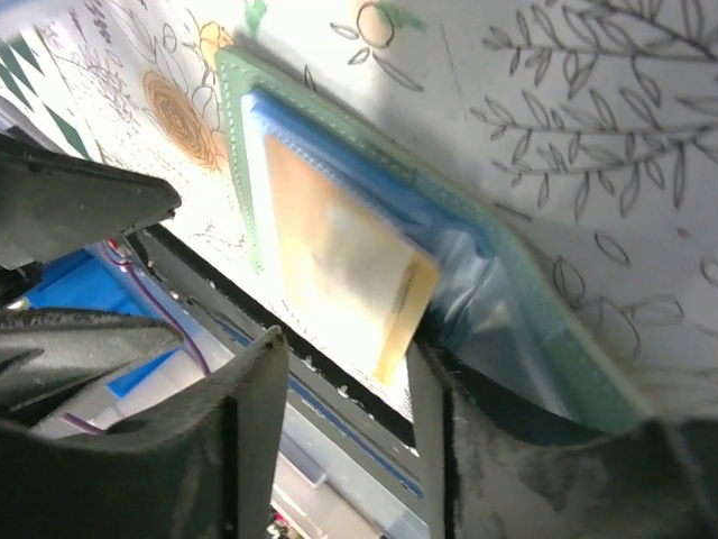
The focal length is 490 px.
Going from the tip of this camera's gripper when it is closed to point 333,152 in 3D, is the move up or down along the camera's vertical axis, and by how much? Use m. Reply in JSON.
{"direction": "up", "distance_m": 0.047}

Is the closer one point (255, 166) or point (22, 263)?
point (255, 166)

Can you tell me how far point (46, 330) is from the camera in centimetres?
12.2

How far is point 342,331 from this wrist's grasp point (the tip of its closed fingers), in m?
0.017

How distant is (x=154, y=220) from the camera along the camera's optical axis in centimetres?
17.7

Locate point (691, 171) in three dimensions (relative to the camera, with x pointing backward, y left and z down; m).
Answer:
(-0.067, -0.046, -0.013)

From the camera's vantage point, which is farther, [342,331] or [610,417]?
[342,331]

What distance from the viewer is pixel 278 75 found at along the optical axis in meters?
0.114

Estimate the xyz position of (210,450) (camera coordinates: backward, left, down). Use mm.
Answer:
(-71, 22, 27)

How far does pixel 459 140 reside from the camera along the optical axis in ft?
0.301

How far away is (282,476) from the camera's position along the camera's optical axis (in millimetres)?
610

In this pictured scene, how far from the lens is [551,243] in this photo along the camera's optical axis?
0.305 ft

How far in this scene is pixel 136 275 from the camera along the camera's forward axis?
1.715 ft

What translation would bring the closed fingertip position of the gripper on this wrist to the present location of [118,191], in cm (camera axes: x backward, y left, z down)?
(-1.3, 7.8, -4.6)

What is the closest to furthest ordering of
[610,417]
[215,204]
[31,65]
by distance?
[610,417], [215,204], [31,65]

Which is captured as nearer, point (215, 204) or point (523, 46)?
point (523, 46)

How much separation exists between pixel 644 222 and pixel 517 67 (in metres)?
0.031

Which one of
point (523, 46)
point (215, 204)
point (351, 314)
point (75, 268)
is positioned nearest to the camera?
point (523, 46)

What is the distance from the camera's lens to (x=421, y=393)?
0.128 metres

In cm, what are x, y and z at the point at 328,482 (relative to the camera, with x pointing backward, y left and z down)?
(-58.9, 3.8, 26.1)

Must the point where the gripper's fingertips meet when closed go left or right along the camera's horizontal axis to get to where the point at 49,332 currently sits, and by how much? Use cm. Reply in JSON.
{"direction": "left", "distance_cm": 7.6}

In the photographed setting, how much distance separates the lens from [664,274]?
8.0 cm

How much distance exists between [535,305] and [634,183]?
0.034 meters

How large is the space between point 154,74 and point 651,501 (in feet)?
0.583

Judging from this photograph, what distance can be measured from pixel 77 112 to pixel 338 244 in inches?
8.30

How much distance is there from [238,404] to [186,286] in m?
0.303

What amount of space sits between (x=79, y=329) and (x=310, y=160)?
0.075m
